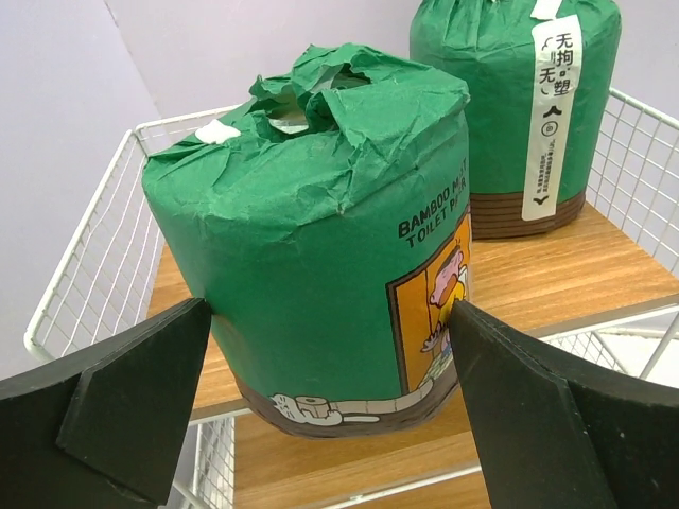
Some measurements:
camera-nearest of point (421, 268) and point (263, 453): Point (421, 268)
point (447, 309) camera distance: 0.137 m
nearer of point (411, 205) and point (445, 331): Point (411, 205)
